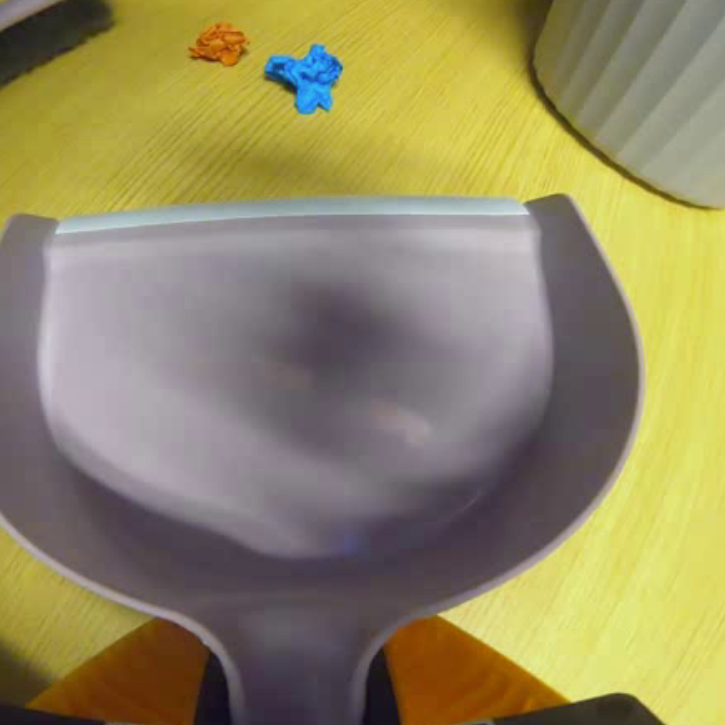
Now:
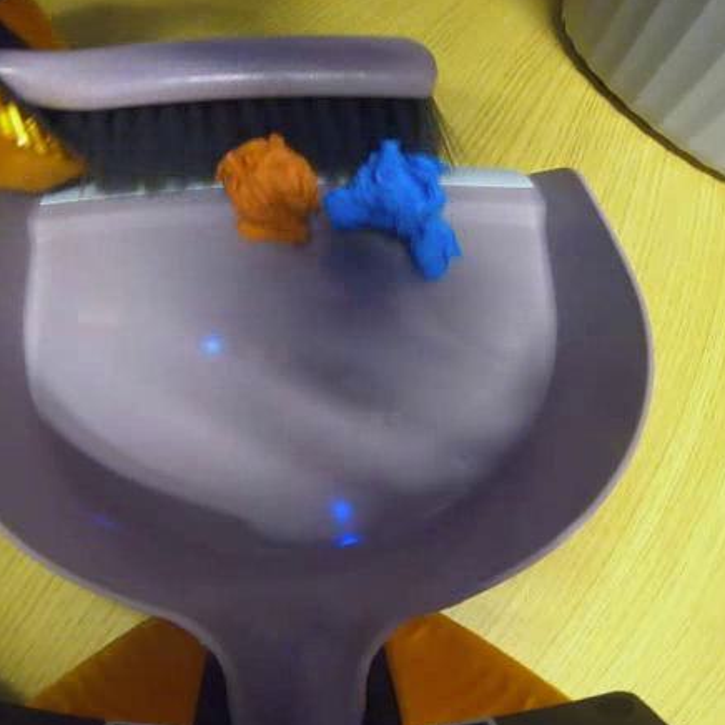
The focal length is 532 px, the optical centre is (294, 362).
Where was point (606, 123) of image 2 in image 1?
[571, 157]
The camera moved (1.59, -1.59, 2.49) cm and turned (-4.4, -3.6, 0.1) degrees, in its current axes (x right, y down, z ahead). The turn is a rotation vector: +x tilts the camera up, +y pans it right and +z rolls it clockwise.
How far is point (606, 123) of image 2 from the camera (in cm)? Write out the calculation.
Same point in image 1: (571, 157)
Lens distortion: too large to triangulate
Estimated depth ≈ 19.7 cm
